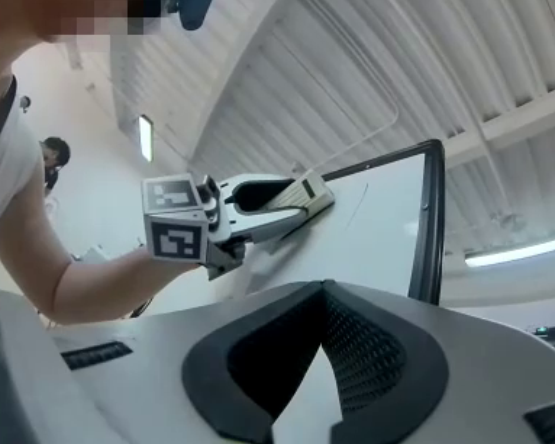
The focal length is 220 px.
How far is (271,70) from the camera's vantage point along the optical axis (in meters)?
1.561

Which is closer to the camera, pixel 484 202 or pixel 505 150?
pixel 505 150

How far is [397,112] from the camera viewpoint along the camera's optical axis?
4.279 feet

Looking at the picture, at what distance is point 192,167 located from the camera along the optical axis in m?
4.052

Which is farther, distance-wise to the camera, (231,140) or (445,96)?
(231,140)

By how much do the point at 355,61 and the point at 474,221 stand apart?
6.657 ft

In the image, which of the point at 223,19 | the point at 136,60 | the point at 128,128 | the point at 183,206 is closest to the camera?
the point at 183,206

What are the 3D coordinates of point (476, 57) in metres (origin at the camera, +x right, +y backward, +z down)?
(1.179, -0.720, -0.940)

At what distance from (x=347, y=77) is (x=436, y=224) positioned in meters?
1.559

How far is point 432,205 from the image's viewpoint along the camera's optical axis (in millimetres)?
183

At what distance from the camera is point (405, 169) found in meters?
0.238

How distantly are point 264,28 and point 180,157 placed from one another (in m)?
3.150

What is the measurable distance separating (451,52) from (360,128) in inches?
35.94

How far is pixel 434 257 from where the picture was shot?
16.1 cm

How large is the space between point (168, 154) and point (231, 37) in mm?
3076

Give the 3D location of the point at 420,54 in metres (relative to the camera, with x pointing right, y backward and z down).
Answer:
(0.862, -0.890, -1.004)

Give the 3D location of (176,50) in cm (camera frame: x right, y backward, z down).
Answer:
(-123.0, -190.5, -178.7)

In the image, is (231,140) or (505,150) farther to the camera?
(231,140)

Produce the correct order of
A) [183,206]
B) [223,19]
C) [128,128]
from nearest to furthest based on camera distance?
[183,206], [223,19], [128,128]

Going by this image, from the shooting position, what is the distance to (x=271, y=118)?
2030 millimetres

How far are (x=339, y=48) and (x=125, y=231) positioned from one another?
431.5 cm

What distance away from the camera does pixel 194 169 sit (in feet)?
13.193

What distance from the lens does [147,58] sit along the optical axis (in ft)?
7.423
